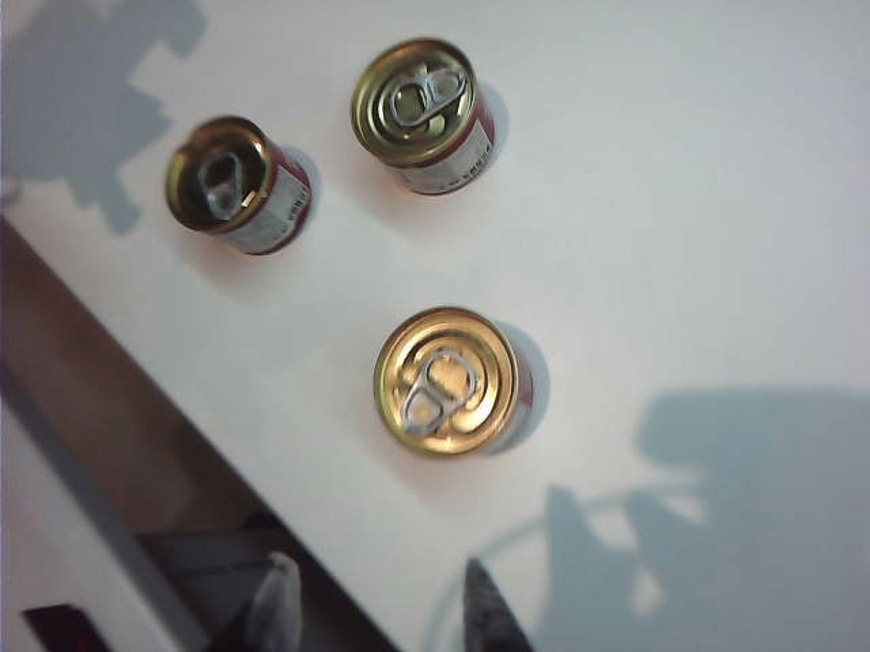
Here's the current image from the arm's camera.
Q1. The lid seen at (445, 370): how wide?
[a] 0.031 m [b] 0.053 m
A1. b

